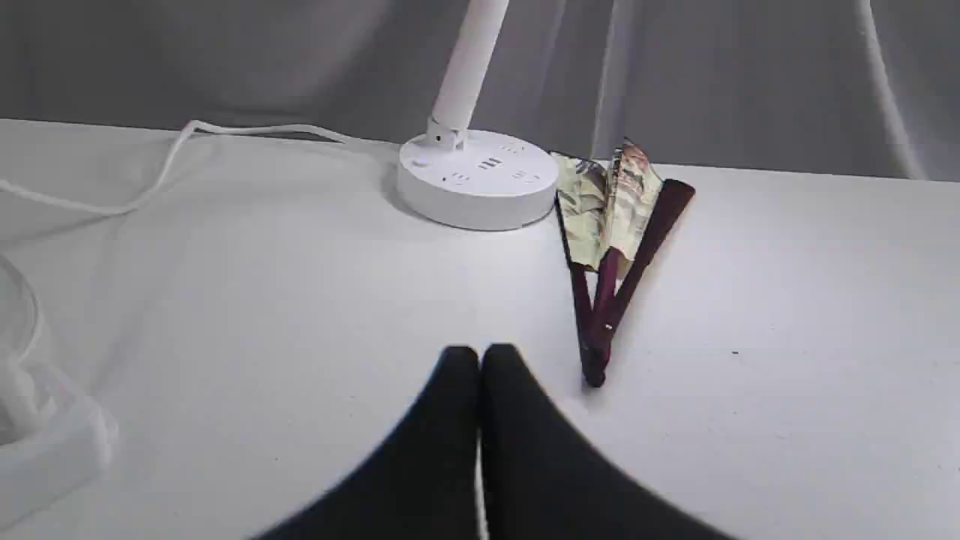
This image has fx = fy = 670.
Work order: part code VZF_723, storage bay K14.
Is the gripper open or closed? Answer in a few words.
It looks closed.
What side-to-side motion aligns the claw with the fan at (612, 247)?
112 mm to the right
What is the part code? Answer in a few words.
VZF_723
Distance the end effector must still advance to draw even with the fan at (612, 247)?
~387 mm
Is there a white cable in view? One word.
Yes
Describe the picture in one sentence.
Dark gripper fingers point over a white table holding a partly folded fan with dark red ribs, a round white base with a post, a white cable and a clear item at the left edge.
